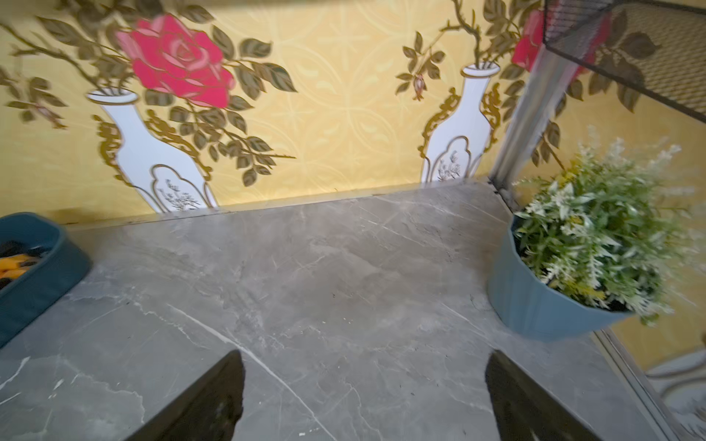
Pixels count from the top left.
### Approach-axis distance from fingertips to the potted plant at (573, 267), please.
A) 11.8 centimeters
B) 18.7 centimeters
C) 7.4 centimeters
A) 11.8 centimeters

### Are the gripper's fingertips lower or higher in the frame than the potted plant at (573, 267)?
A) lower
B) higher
A) lower

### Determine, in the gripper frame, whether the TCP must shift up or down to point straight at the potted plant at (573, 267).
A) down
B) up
A) down

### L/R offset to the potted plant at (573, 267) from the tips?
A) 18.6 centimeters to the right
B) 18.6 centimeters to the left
A) 18.6 centimeters to the right

